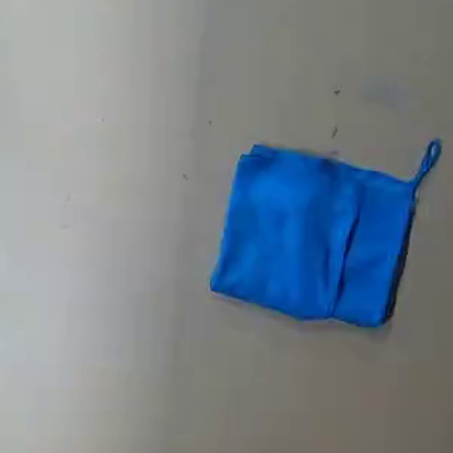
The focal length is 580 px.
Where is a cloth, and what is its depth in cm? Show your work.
Position in the image: (317, 227)
Endpoints: (230, 196), (406, 238)
Apparent span = √((406 - 230)² + (238 - 196)²) = 181 px
True span ≈ 17.0 cm
Distance = focal length · true span / apparent span = 580 · 17.0 / 181 = 54.5 cm
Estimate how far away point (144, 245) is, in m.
0.566
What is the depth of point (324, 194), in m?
0.541
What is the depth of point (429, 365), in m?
0.568
